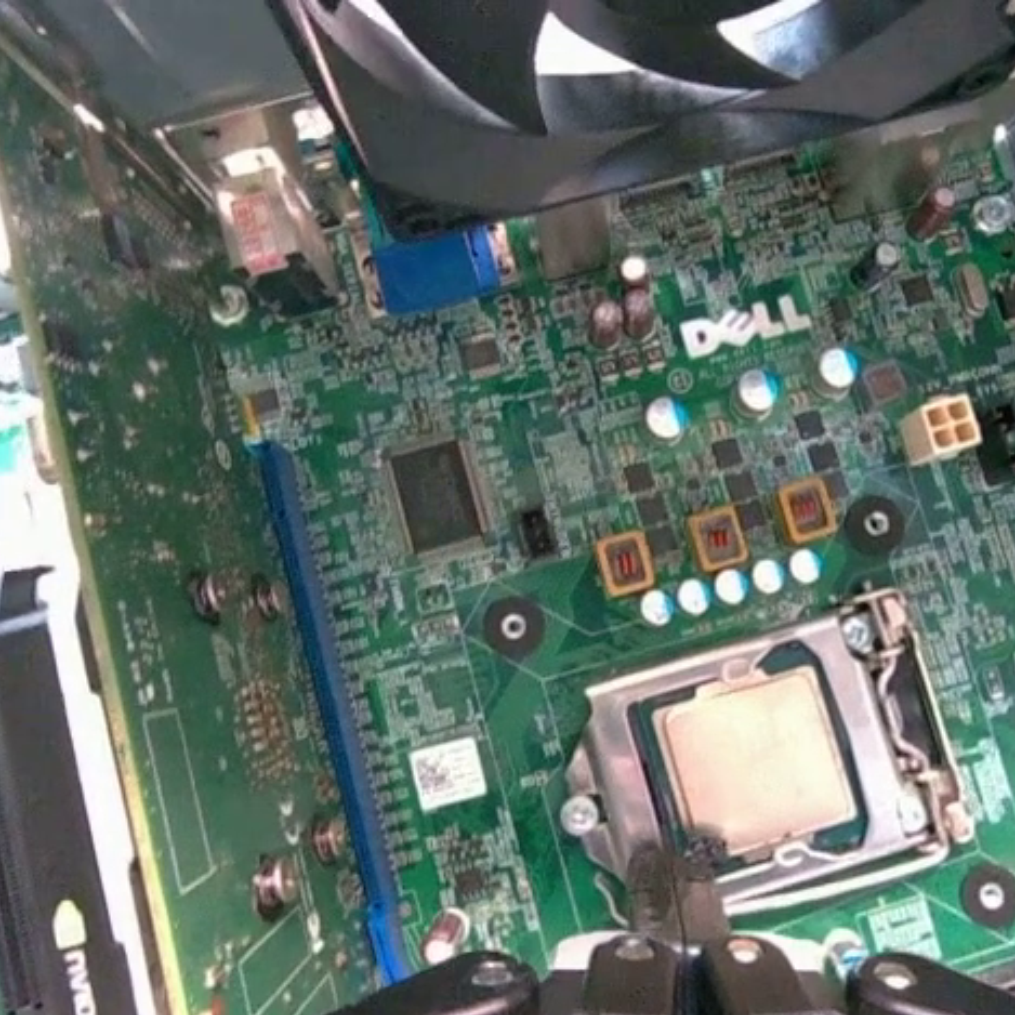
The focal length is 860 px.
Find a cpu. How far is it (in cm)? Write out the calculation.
Position in the image: (762, 758)
Edge pixels: (729, 681), (779, 842)
Size in the image = sqrt((779 - 729)**2 + (842 - 681)**2) = 169 px
Actual size ~ 3.1 cm
Depth = focal length * actual size / size in the image = 860 * 3.1 / 169 = 15.8 cm
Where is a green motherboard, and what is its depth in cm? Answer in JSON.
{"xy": [570, 433], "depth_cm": 17.3}
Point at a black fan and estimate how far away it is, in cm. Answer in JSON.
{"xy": [633, 66], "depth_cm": 12.2}
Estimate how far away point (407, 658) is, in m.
0.168
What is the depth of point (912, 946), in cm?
16.4
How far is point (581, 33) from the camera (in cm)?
11.5
